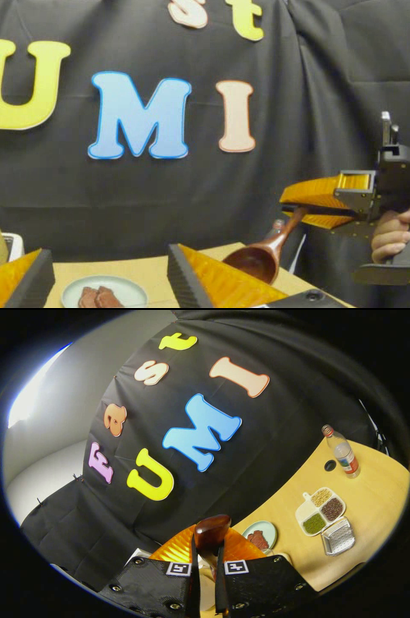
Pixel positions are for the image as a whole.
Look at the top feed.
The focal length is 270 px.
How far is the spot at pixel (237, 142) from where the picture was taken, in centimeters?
Approximately 105.8 centimeters.

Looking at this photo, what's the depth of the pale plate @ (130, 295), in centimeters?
Estimated at 59.2 centimeters.

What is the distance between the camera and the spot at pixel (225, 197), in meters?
Somewhere near 1.062 meters.

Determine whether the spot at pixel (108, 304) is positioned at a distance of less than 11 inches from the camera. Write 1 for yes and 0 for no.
0

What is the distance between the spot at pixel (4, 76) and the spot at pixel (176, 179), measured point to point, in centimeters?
Roughly 72.1 centimeters in a straight line.

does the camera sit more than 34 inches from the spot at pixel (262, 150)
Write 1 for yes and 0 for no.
1

